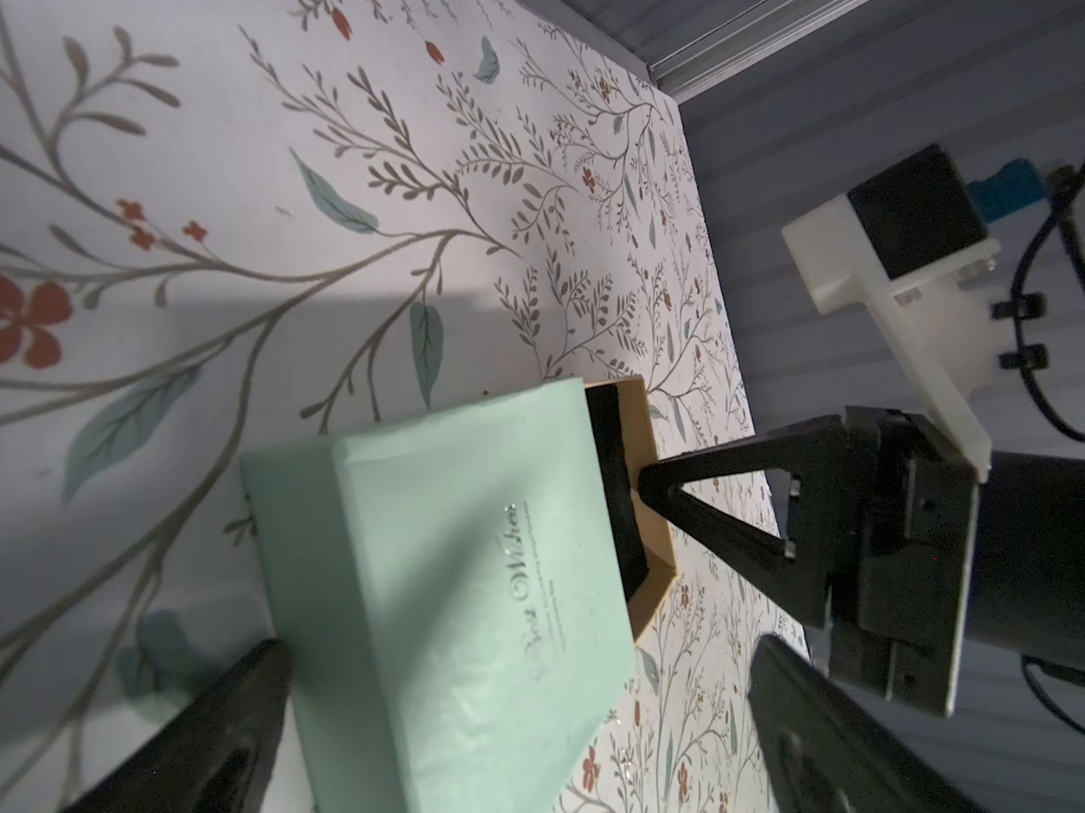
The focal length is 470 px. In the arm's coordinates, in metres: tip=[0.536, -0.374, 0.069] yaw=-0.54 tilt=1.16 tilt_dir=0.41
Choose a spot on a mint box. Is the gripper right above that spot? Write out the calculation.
Mint box: at (519, 624)
Where the gripper would land: (504, 659)
Gap right in the picture: about 0.004 m
Gap up in the picture: about 0.006 m
Picture right, in the arm's axes = (cos(yaw), sin(yaw)) = (cos(-0.54), sin(-0.54)) = (0.858, -0.514)
Picture up, in the arm's axes = (-sin(yaw), cos(yaw)) = (0.514, 0.858)
Move = gap right * picture right + gap up * picture up = 0.004 * (0.858, -0.514) + 0.006 * (0.514, 0.858) = (0.007, 0.003) m
Goal = tip + move = (0.536, -0.374) + (0.007, 0.003) = (0.543, -0.371) m
Distance to move = sqrt(0.007^2 + 0.003^2) = 0.008 m
Lined up (within 0.02 m)? 0.008 < 0.02, so yes
